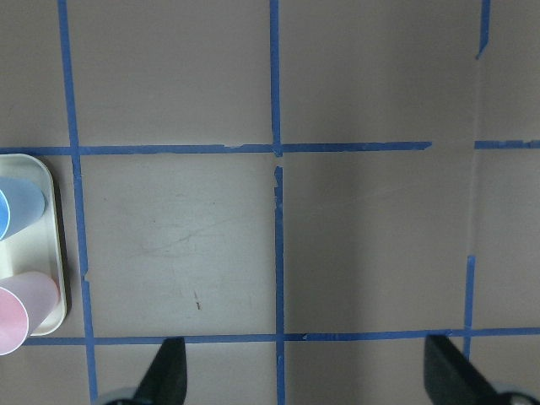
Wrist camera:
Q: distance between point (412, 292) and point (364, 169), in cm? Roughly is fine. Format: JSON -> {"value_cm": 17}
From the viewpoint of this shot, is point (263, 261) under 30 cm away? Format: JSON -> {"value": false}
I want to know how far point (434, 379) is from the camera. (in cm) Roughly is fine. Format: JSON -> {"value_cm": 14}
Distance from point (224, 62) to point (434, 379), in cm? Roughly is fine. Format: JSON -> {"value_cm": 41}
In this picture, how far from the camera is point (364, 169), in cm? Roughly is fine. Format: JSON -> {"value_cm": 47}
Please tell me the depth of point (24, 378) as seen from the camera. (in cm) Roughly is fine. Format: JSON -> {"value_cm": 50}
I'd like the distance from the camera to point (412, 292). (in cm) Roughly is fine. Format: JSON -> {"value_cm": 49}
